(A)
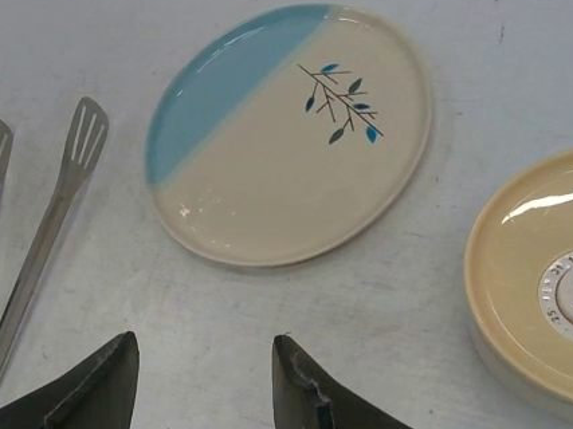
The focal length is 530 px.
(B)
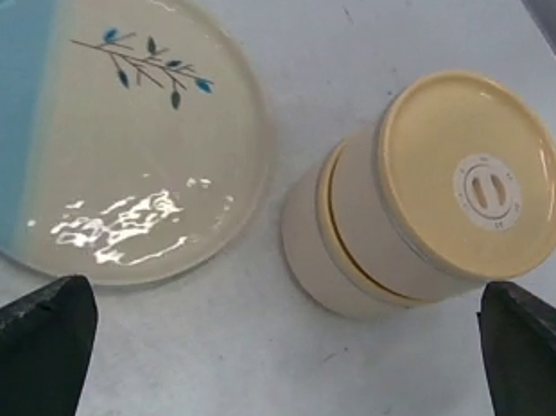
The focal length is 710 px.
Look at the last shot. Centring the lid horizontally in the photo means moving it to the left.
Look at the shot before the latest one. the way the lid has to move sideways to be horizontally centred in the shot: left.
